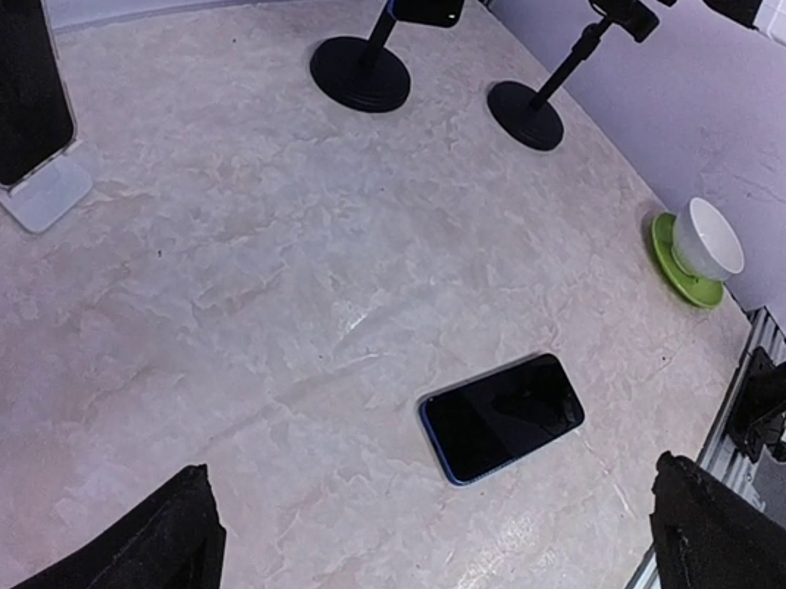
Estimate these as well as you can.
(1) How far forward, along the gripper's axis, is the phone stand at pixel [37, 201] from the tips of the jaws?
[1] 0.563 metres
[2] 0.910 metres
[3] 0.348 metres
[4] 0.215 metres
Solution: 4
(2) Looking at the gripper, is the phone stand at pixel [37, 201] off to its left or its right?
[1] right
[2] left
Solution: 2
